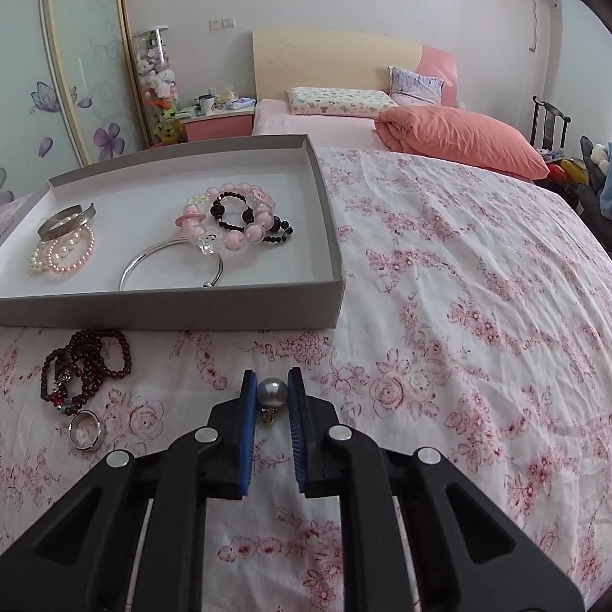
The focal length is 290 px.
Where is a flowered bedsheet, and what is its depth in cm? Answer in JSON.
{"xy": [491, 338], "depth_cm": 13.4}
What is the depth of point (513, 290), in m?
0.15
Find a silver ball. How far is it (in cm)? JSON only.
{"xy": [271, 391], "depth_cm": 12.1}
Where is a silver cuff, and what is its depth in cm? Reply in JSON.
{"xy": [52, 230], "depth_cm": 20.2}
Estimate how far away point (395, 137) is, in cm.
100.8
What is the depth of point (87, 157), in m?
1.20
